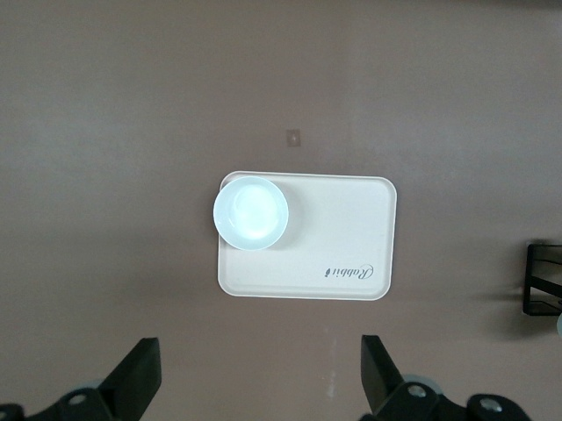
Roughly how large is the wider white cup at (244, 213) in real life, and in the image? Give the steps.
Physical size: about 12.0 cm
Opposite edges: (213, 213), (288, 213)
Size in the image = 288 - 213 = 75 px
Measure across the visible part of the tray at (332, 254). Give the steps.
Physical size: about 21.9 cm
Opposite edges: (304, 297), (309, 175)
Size in the image = sqrt((309 - 304)^2 + (297 - 175)^2) = 122 px
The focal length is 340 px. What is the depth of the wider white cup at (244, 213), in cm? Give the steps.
Depth = focal length * physical size / size in the image = 340 * 12.0 / 75 = 54.4 cm
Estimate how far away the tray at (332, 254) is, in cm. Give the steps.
Depth = focal length * physical size / size in the image = 340 * 21.9 / 122 = 61.0 cm
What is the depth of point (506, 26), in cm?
57.7
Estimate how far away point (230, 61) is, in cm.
57.2
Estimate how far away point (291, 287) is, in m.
0.608
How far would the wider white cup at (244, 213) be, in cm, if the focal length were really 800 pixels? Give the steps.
Depth = focal length * physical size / size in the image = 800 * 12.0 / 75 = 128.0 cm
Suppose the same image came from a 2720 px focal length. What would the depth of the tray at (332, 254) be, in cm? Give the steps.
Depth = focal length * physical size / size in the image = 2720 * 21.9 / 122 = 488.3 cm
